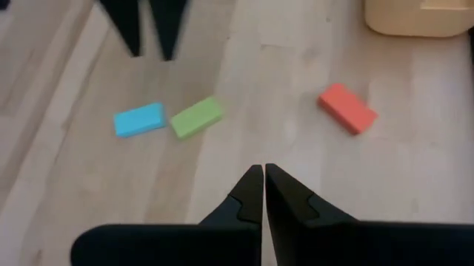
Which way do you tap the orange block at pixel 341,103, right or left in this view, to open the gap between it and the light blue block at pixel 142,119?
right
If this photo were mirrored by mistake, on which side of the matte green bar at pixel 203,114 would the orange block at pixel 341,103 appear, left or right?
left
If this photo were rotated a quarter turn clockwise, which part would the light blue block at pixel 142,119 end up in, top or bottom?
top
